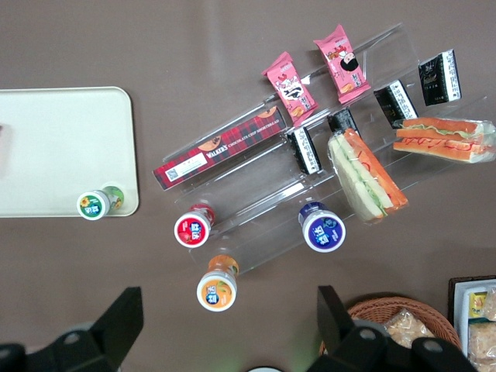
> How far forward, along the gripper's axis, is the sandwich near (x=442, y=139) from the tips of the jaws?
Looks like 24.8 cm.
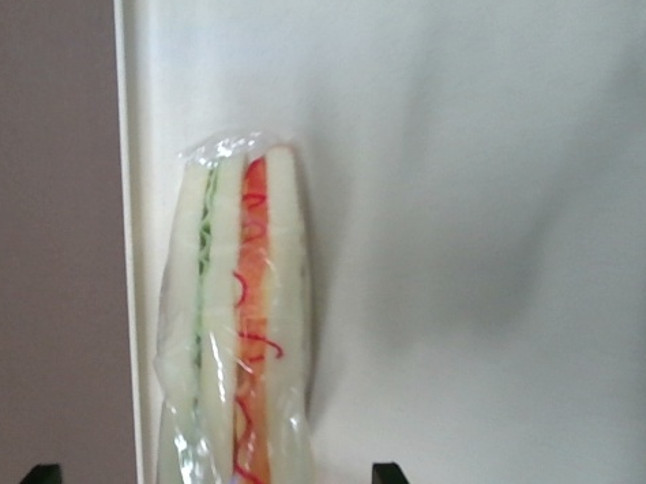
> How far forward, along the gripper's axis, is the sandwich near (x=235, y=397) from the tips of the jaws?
Looks like 2.8 cm.
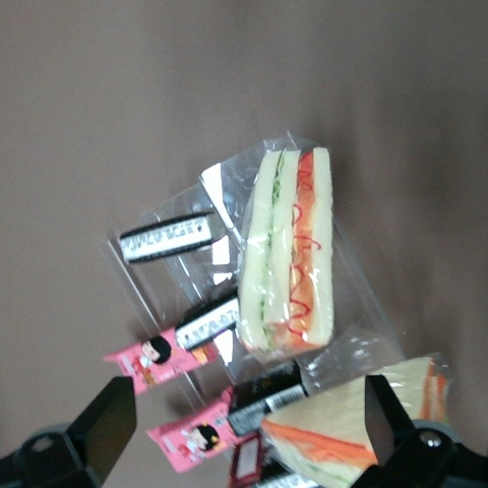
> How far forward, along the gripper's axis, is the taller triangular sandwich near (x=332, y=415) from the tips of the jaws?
Looks like 11.7 cm.
